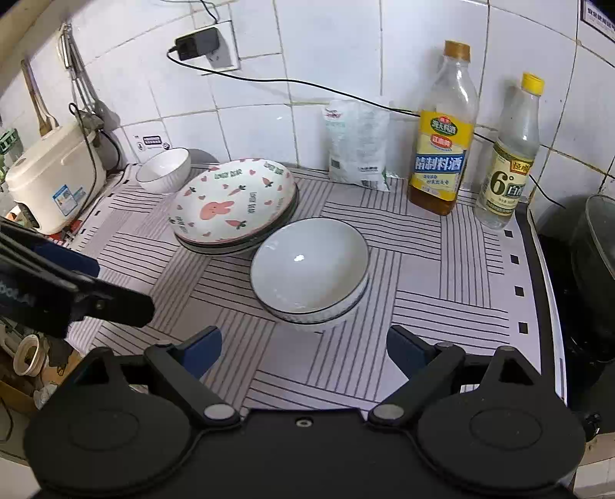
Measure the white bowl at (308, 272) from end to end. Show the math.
Actual size: about 11.5 cm
Edge pixels: (251, 268), (367, 272)
Size in pixels = sqrt((367 - 251)^2 + (272 - 268)^2) = 116 px
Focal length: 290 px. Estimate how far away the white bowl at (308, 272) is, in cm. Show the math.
Distance from the camera = focal length * actual size / size in pixels = 290 * 11.5 / 116 = 28.8 cm
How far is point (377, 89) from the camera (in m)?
0.361
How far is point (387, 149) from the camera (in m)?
0.434
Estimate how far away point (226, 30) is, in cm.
32.6
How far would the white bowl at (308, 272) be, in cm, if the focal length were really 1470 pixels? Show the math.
Distance from the camera = focal length * actual size / size in pixels = 1470 * 11.5 / 116 = 145.7 cm
